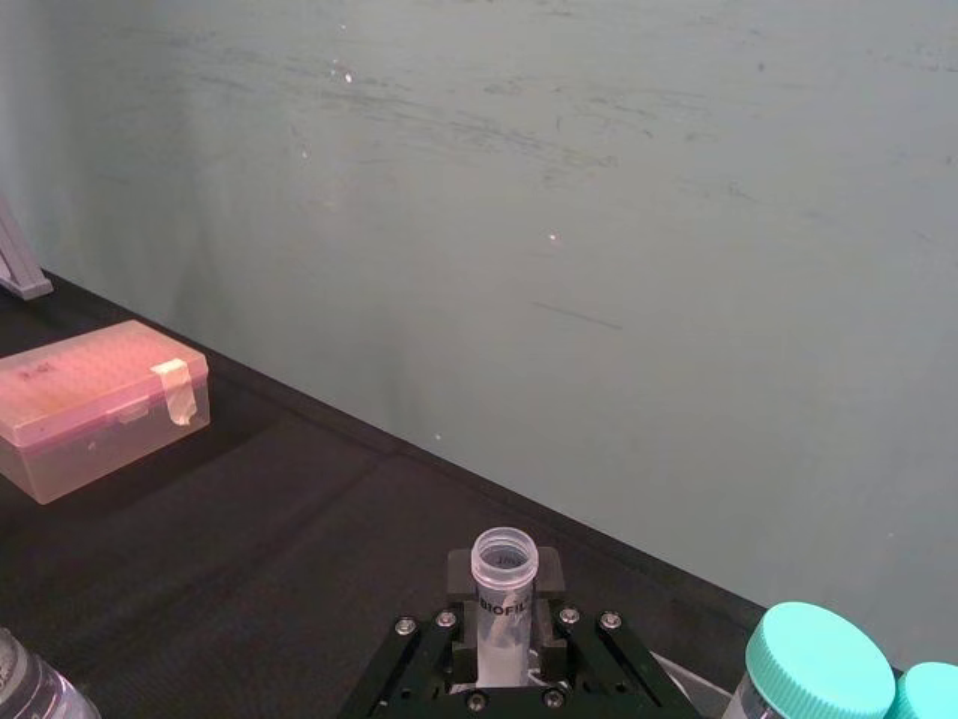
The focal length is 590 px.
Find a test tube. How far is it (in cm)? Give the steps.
Location: (503, 550)
Endpoints: (479, 607), (532, 607)
Size in pixels = 532 − 479 = 53 px
Physical size ≈ 1.3 cm
Distance = focal length × physical size ÷ size in pixels = 590 × 1.3 ÷ 53 = 14.5 cm
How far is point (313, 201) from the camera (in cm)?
84.6
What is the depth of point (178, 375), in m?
0.375
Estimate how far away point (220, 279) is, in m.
1.021
